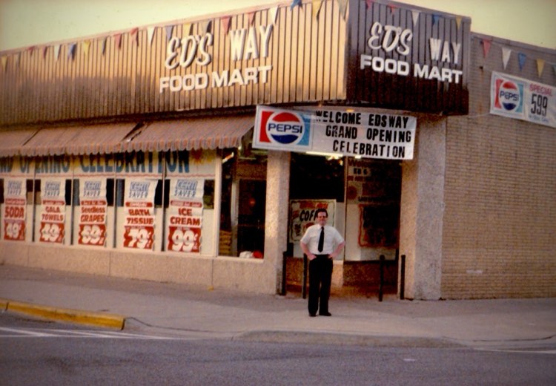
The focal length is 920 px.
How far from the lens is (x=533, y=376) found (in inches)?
407

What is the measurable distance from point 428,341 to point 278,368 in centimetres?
377

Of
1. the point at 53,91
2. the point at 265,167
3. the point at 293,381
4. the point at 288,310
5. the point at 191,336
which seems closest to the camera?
the point at 293,381

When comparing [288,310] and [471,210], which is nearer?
[288,310]

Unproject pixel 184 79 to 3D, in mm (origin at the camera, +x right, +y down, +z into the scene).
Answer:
(-2026, -2461, 20031)

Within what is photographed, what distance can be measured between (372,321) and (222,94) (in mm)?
6464

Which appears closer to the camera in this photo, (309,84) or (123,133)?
(309,84)

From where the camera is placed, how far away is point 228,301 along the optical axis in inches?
680

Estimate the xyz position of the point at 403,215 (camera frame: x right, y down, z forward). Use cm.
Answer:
(255, 46, 1869)

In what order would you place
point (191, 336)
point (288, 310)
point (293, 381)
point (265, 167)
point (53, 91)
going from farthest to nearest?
1. point (53, 91)
2. point (265, 167)
3. point (288, 310)
4. point (191, 336)
5. point (293, 381)

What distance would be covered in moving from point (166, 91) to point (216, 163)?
2.09 m

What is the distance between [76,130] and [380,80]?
9.30 m

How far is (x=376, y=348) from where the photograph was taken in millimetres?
12875

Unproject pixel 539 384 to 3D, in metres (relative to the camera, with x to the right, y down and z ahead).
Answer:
(2.78, 2.04, 9.80)

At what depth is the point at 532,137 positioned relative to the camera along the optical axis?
2059cm

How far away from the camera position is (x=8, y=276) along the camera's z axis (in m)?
21.4

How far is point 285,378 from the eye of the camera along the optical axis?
9.72m

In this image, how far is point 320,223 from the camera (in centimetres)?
1522

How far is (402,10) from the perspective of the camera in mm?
17531

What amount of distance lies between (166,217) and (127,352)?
32.2ft

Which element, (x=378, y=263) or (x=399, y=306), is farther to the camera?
(x=378, y=263)

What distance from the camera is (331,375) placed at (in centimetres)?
995

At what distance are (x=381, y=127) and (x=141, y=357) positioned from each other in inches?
349
